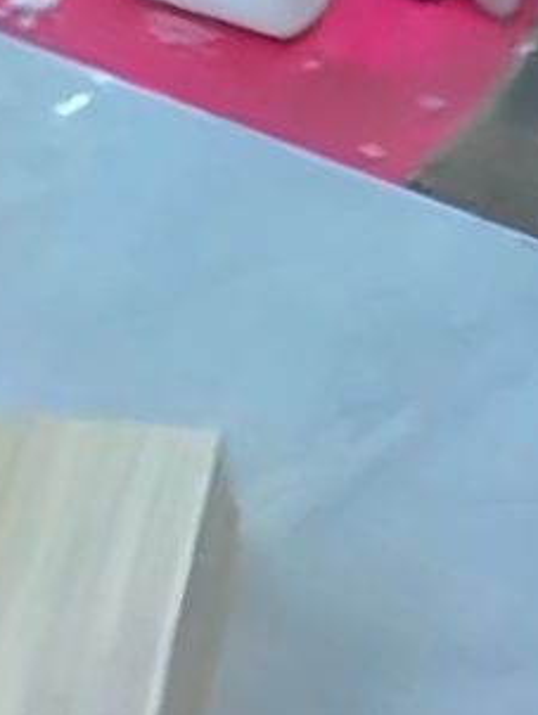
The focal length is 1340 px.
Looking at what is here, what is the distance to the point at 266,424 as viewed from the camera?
463 mm

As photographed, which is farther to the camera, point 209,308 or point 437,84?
point 437,84

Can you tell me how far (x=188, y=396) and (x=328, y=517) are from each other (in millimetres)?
69

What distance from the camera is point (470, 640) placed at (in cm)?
40.9

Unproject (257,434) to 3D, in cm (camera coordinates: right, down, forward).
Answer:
(-0.4, 2.6, 46.1)

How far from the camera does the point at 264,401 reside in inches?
18.48

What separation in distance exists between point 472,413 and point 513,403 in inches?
0.59

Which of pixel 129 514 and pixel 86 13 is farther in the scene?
pixel 86 13

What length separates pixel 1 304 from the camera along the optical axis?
50.3 cm

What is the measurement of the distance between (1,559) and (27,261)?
6.92 inches

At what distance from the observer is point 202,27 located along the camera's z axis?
0.625 metres

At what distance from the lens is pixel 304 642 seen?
40.5 cm

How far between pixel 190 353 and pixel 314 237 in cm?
7.2

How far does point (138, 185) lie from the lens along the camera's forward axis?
21.10 inches

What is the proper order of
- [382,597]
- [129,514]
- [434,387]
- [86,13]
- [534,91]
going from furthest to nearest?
[86,13]
[534,91]
[434,387]
[382,597]
[129,514]

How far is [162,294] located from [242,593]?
0.132 metres

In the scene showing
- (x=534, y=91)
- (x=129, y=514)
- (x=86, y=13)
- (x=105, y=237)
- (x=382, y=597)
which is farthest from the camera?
(x=86, y=13)

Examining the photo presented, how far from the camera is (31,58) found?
1.939 ft

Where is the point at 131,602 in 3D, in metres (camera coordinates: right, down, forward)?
(-0.036, 0.065, 0.356)

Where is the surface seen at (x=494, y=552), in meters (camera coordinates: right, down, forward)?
(0.073, 0.063, 0.430)

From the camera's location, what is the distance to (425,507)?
44.1cm
